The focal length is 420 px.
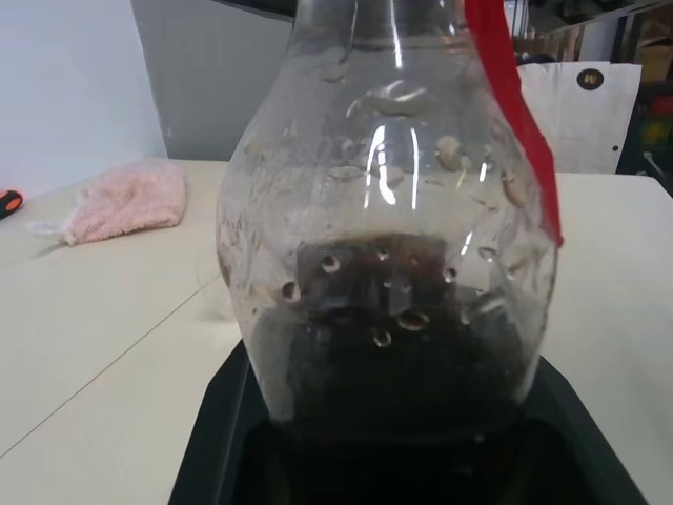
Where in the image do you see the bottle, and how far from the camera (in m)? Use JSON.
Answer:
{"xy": [390, 241], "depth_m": 0.068}

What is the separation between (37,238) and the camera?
1.477ft

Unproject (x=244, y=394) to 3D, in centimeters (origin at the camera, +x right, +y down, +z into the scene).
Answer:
(-1.5, 2.2, 6.6)

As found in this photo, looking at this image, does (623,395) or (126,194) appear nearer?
(623,395)

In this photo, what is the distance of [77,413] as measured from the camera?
22.8 cm

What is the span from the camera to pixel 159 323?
299 millimetres

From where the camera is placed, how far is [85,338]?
11.35 inches

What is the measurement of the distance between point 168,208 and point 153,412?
0.925ft

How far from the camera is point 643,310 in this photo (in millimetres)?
265

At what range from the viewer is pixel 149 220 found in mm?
440

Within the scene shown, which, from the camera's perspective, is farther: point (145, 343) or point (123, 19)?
point (123, 19)

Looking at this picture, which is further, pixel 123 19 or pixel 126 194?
pixel 123 19

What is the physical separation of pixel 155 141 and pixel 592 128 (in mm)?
939

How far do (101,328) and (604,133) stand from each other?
1.05 m

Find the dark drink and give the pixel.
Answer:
(399, 358)

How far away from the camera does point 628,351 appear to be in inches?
9.24

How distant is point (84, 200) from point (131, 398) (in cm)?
35.5

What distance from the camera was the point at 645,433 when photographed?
190 mm

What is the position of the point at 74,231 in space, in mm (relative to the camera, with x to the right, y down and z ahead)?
(-274, -25, 432)
